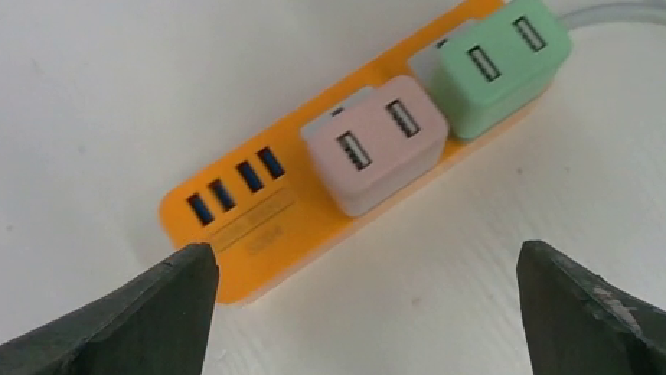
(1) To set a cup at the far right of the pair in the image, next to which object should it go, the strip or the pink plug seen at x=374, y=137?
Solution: the pink plug
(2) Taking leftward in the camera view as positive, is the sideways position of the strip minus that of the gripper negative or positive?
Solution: positive
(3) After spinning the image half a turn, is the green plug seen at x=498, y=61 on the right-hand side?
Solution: no
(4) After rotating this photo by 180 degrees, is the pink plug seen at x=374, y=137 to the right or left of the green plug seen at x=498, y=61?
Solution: right
